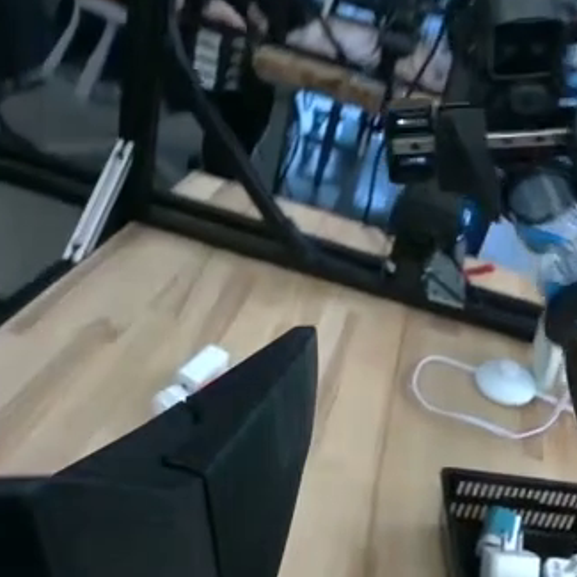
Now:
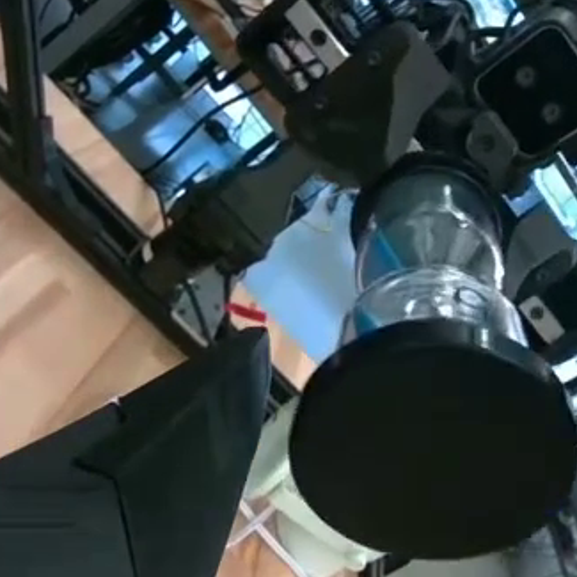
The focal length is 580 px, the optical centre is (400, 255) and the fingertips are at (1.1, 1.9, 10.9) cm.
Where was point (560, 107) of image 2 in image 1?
[540, 43]
